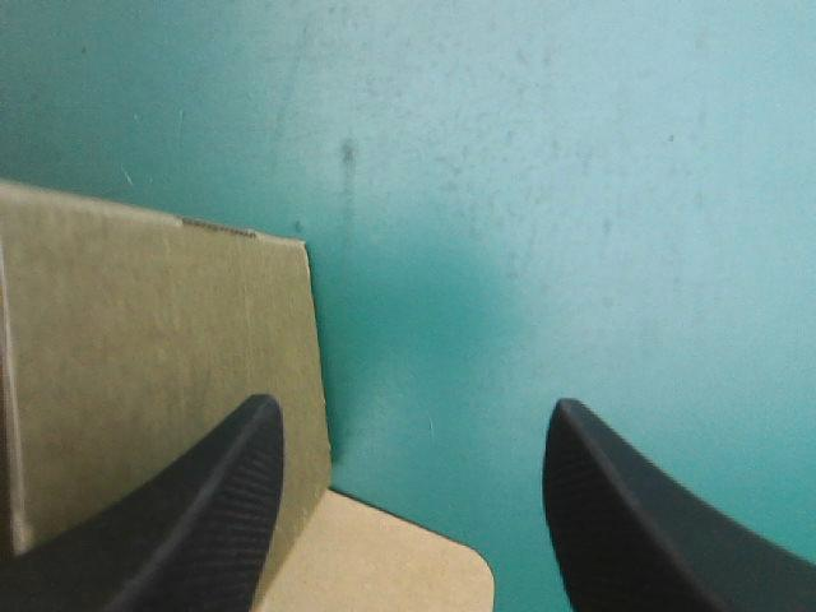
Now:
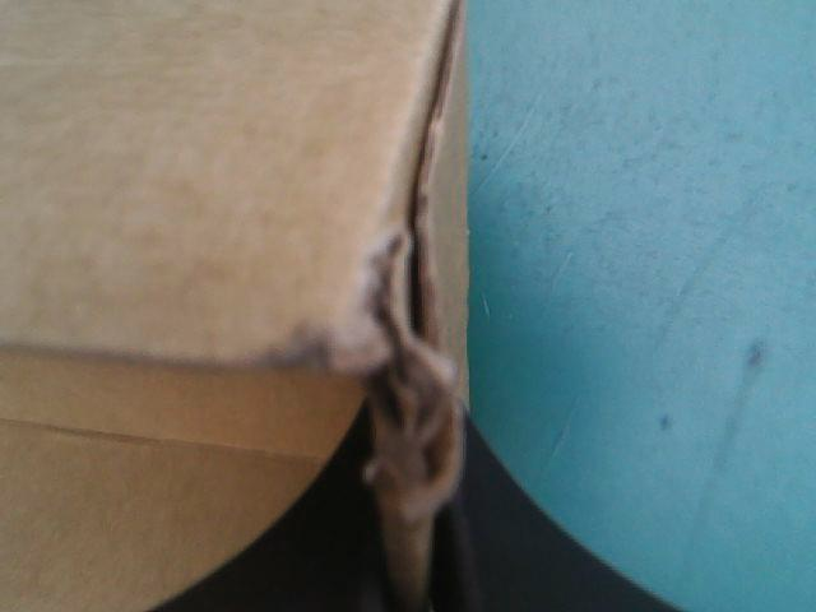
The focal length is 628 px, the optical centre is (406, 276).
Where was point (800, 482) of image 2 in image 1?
[407, 240]
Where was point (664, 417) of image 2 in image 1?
[297, 222]
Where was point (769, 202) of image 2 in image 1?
[319, 26]
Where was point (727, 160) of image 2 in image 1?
[278, 0]
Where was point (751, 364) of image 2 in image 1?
[346, 159]
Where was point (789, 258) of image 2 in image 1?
[347, 66]
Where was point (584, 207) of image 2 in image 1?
[182, 70]
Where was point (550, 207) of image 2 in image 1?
[155, 78]
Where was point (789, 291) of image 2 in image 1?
[355, 93]
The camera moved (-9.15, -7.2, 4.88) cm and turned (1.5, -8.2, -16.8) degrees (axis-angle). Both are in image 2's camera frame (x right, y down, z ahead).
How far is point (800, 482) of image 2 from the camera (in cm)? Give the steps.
Match in image 1: (407, 240)
Lens distortion: small
Corrected for the turn = (407, 240) rotated by (-1.5, 8.2, 16.8) degrees = (504, 271)
Parallax in x = 504 - 800 = -296 px
Pixels from centre = 504 - 406 = 98 px
Depth = (focal length * move right - pixels from centre * move ahead) / parallax = (628 * (-9.15) - 98 * 4.88) / (-296) = (-5746.2 - 478.24) / (-296) = -6224.44 / (-296) = 21.0 cm
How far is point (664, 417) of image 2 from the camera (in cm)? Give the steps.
Match in image 1: (297, 222)
Lens distortion: small
Corrected for the turn = (297, 222) rotated by (-1.5, 8.2, 16.8) degrees = (404, 223)
Parallax in x = 404 - 664 = -260 px
Pixels from centre = 404 - 406 = -2 px
Depth = (focal length * move right - pixels from centre * move ahead) / parallax = (628 * (-9.15) - (-2) * 4.88) / (-260) = (-5746.2 - (-9.76)) / (-260) = -5736.44 / (-260) = 22.1 cm
